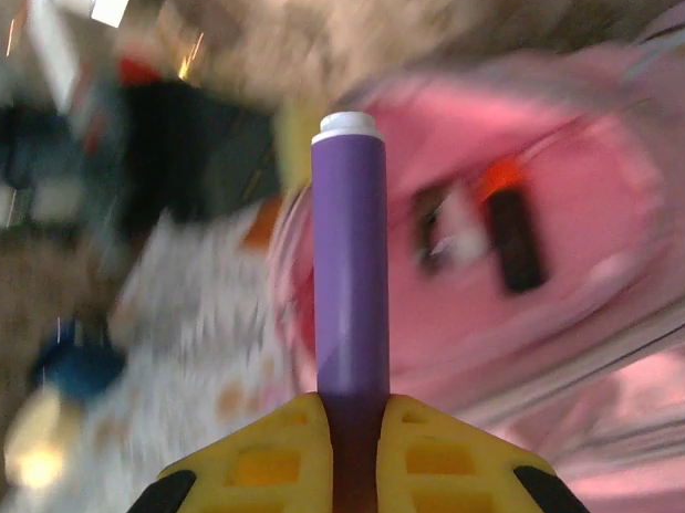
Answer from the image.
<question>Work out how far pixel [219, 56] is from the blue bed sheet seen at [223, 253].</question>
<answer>This image doesn't seem to have a blue bed sheet in it.</answer>
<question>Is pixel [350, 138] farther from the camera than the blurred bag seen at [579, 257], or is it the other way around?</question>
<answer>The blurred bag seen at [579, 257].</answer>
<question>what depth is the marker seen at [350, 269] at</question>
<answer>8.3 centimetres.</answer>
